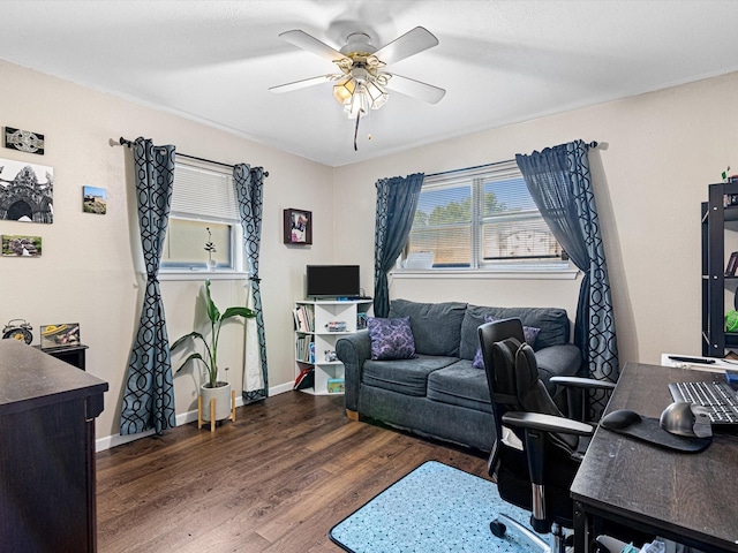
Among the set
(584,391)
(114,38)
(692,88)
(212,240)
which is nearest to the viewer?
(584,391)

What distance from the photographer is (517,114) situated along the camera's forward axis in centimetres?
327

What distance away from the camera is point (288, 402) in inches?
150

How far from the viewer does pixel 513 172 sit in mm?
3480

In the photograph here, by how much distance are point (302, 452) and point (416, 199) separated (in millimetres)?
2525

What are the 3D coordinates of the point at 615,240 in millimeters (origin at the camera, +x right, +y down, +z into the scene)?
(1860, -274, 2975)

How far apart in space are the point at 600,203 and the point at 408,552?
272 centimetres

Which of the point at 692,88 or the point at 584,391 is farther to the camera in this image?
the point at 692,88

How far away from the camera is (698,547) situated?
0.69 meters

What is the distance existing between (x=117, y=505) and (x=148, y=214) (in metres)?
1.89

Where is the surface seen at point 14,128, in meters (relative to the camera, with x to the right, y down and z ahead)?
(-2.19, -0.91, 2.43)

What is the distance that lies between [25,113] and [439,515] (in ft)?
11.2

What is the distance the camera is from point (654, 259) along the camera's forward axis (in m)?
2.82

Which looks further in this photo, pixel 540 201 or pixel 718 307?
pixel 540 201

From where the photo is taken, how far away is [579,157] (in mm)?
3010

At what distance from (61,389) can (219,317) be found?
2.31 meters

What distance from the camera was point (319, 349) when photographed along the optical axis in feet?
13.3

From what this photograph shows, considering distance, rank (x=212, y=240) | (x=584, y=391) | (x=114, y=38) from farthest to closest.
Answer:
(x=212, y=240) > (x=114, y=38) > (x=584, y=391)

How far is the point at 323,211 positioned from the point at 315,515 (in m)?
3.28

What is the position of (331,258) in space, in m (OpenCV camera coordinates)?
(-0.45, -0.22, 4.75)

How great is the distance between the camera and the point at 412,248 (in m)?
4.17

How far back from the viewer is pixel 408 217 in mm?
4004
